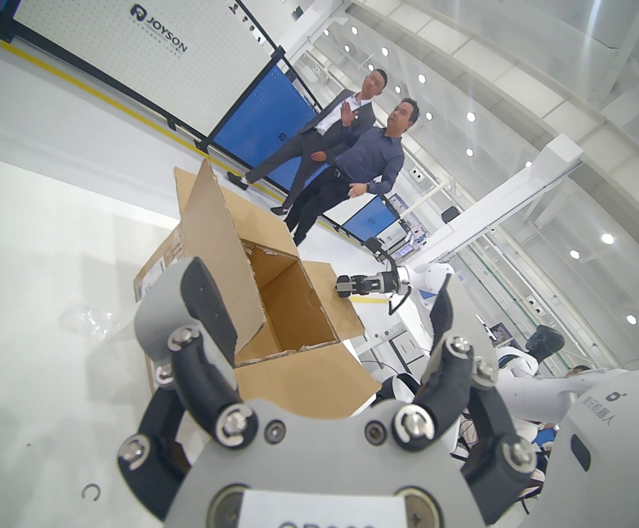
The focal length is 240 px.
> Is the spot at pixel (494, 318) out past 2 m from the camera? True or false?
true
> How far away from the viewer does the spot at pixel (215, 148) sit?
Close to 2.49 m.
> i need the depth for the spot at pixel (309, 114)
Approximately 2.64 m.
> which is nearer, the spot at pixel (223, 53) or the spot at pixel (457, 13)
The spot at pixel (223, 53) is nearer the lens.
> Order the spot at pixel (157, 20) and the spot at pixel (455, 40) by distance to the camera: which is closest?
The nearer one is the spot at pixel (157, 20).
